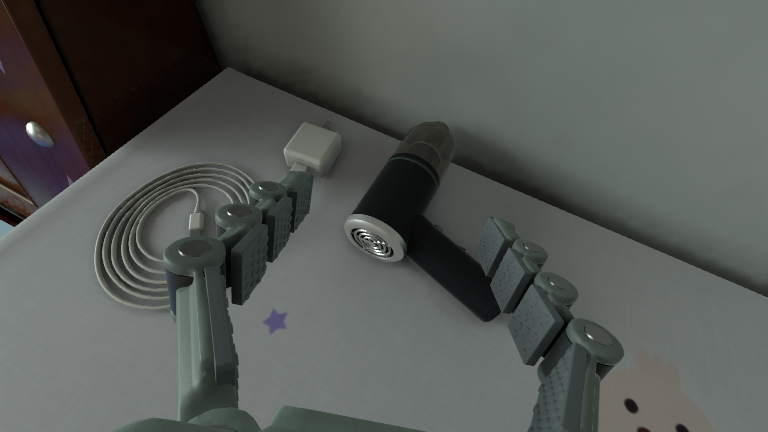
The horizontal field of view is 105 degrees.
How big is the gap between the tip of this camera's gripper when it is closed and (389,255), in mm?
116

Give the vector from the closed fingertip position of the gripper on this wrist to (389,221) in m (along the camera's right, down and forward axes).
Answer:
(-0.002, 0.001, 0.085)

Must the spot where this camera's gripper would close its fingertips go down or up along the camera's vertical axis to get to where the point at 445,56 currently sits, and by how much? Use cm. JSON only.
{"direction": "up", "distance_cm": 15.2}

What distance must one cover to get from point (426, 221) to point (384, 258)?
5.0cm

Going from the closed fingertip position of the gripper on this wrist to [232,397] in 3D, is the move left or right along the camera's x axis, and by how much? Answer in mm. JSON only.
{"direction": "left", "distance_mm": 37}

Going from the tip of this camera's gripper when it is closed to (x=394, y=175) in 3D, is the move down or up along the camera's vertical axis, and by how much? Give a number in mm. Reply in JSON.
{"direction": "up", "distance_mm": 39}

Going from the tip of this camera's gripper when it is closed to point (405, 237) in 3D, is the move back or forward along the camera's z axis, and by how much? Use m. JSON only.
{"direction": "forward", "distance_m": 0.092}

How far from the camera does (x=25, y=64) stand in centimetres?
25.9

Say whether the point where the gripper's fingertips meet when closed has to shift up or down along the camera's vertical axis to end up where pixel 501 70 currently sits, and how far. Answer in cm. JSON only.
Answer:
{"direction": "up", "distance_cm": 13.3}

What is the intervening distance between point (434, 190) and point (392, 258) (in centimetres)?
7.5

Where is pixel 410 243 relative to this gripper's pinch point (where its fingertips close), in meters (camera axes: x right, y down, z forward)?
(0.015, 0.019, 0.097)

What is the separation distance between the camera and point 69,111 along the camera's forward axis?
286mm

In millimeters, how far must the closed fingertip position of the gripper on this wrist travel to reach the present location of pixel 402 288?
132

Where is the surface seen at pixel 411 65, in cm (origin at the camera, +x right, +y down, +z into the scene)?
(2.8, -15.1, 29.9)

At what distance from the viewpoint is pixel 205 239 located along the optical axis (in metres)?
0.09

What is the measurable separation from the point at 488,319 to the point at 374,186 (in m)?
0.14

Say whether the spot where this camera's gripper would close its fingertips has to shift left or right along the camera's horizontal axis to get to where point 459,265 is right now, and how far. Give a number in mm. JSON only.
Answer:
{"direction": "right", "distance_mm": 54}

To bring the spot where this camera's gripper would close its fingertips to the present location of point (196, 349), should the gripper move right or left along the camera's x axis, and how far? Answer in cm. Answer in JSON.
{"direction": "left", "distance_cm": 4.7}

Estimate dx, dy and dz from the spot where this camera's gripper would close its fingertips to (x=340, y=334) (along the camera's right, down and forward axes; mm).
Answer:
(-42, 93, 92)

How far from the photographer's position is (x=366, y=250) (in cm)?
27.1
